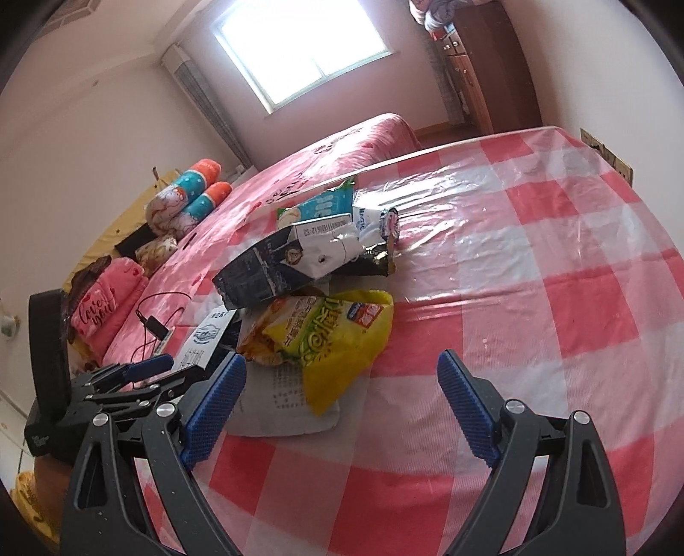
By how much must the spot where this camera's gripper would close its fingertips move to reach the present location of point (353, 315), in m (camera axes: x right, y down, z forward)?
(0.004, -0.019, 0.018)

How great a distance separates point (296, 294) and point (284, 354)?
39 millimetres

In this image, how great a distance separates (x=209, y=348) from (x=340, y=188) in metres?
0.184

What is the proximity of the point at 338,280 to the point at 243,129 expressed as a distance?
3.066 meters

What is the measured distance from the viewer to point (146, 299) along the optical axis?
1.178 m

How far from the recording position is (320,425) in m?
0.137

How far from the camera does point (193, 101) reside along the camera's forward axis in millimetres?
2090

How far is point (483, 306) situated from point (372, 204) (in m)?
0.187

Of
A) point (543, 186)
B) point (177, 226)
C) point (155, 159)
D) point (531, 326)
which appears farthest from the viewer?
point (155, 159)

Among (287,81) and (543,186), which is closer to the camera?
(543,186)

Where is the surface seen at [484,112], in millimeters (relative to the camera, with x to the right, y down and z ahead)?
(773, -946, 1076)

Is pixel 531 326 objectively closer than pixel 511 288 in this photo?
Yes

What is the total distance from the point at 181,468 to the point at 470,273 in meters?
0.184

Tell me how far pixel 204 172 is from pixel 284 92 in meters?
1.288

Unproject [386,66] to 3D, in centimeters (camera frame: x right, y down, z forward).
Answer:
(36.9, -191.2, 171.1)

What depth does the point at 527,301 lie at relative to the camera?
0.130 metres

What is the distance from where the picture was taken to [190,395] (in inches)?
3.06

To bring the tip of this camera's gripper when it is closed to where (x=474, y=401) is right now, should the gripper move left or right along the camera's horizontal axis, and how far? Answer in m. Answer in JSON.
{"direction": "right", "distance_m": 0.043}

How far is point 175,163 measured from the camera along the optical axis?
2.135 metres

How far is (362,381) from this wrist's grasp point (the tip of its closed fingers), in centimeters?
3.6

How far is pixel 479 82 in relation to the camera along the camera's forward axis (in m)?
0.877

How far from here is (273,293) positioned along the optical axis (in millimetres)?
164

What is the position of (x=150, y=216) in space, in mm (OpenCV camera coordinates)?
(-1580, -546, 1661)

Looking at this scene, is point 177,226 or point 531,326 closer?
point 531,326

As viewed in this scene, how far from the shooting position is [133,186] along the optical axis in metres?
1.748

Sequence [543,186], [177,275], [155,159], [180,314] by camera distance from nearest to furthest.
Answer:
1. [543,186]
2. [180,314]
3. [177,275]
4. [155,159]

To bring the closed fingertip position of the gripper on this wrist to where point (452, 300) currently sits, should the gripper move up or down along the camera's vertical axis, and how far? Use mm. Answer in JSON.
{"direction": "up", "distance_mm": 25}
